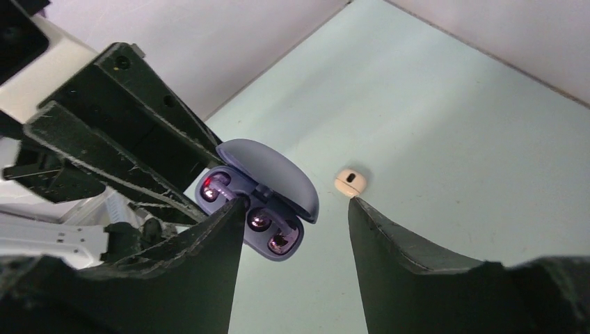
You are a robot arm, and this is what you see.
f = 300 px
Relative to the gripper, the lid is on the left.
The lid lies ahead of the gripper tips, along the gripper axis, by 0.01 m.
